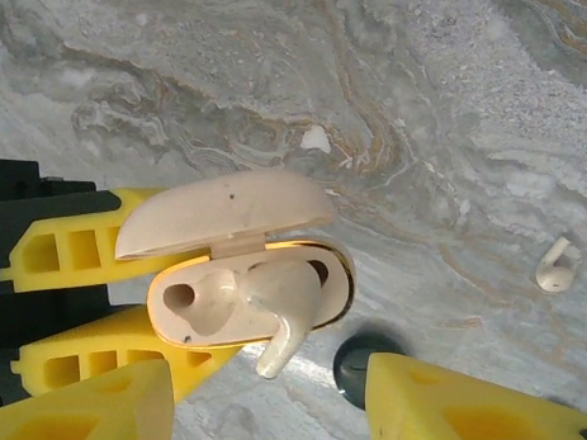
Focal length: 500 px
### In end-effector terms, how much left/right and up/down until the tool tip points at the lid seen at (241,206)? Roughly is fine. Tell me briefly.
0.01 metres left and 0.02 metres up in the gripper frame.

### Can you tell me the distance from the gripper's fingers to the small cream earbud seen at (554,278)? Roughly is fine. Tell me briefly.
Roughly 0.24 metres.

### How far is the lid seen at (241,206) in front of your fingers, counting only the gripper's forward direction? Roughly is fine. Tell me briefly.
Looks like 0.03 metres.

